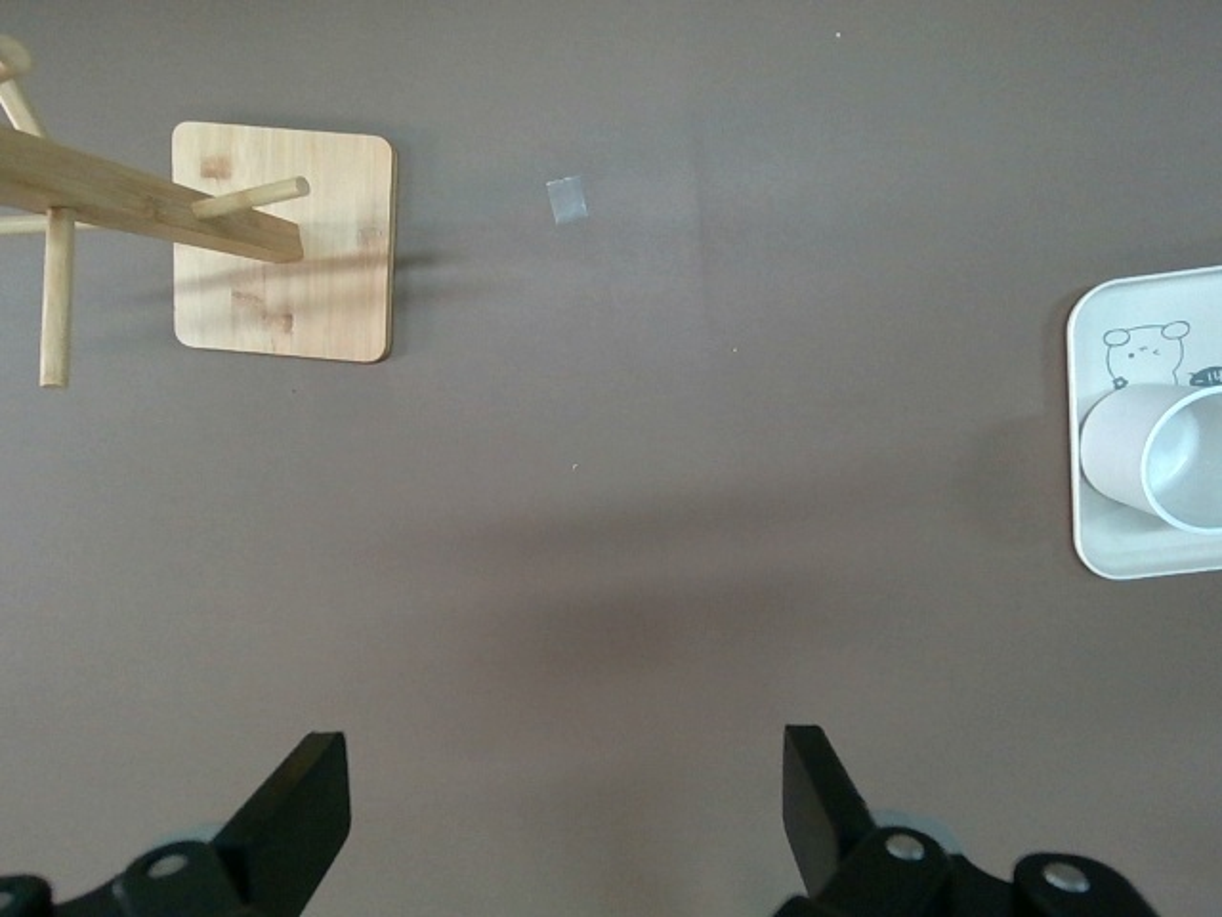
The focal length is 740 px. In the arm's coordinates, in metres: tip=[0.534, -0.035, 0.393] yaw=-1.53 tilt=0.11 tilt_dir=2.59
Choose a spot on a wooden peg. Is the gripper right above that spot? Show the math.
Wooden peg: pixel (62, 218)
Where the gripper would land: (635, 455)
Offset right in the image ≈ -0.244 m
Offset up in the image ≈ 0.145 m
Image right, in the arm's axes = (cos(yaw), sin(yaw)) = (cos(-1.53), sin(-1.53)) = (0.041, -0.999)
Image up, in the arm's axes = (-sin(yaw), cos(yaw)) = (0.999, 0.041)
Move = offset right · image right + offset up · image up = -0.244 · (0.041, -0.999) + 0.145 · (0.999, 0.041) = (0.135, 0.250) m
Goal = tip + move = (0.534, -0.035) + (0.135, 0.250) = (0.669, 0.215) m
Length of the move = √(0.135² + 0.250²) = 0.284 m
Lined up (within 0.02 m)? 0.284 ≥ 0.02, so no
